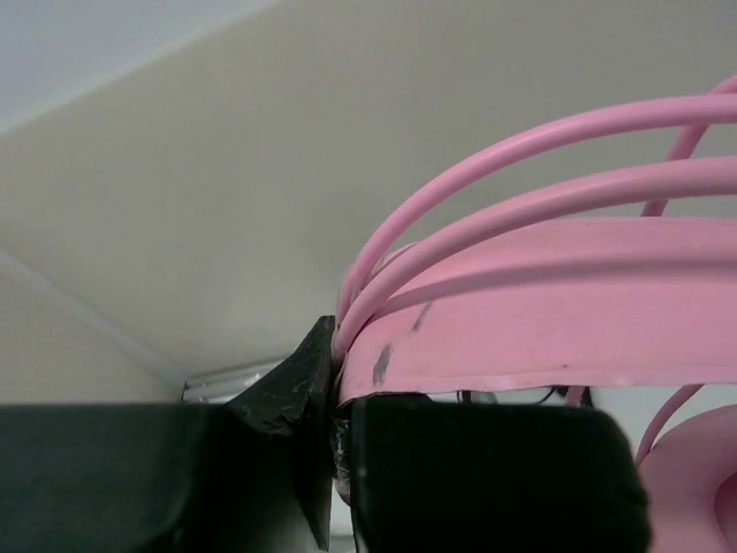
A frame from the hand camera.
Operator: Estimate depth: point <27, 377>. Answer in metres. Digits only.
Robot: 0.551
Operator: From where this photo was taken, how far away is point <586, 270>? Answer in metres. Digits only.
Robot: 0.078
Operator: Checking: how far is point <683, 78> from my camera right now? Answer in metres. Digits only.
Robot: 0.427
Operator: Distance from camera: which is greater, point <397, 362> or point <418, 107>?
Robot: point <418, 107>
